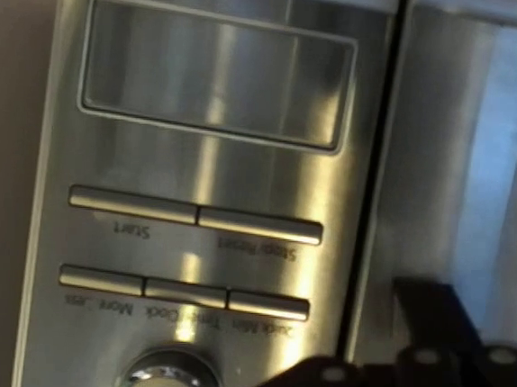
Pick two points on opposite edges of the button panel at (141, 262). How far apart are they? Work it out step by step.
Real span ≈ 8.3 cm
Endpoints: (30, 249), (347, 287)
Apparent span = sqrt((347 - 30)^2 + (287 - 249)^2) = 319 px
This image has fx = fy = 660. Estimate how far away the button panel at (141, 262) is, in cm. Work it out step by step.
Depth = focal length * real span / apparent span = 660 * 8.3 / 319 = 17.2 cm
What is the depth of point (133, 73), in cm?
16.6
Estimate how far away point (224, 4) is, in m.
0.165
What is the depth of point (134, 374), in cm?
16.7
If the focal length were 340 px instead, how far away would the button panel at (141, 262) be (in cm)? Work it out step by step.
Depth = focal length * real span / apparent span = 340 * 8.3 / 319 = 8.8 cm
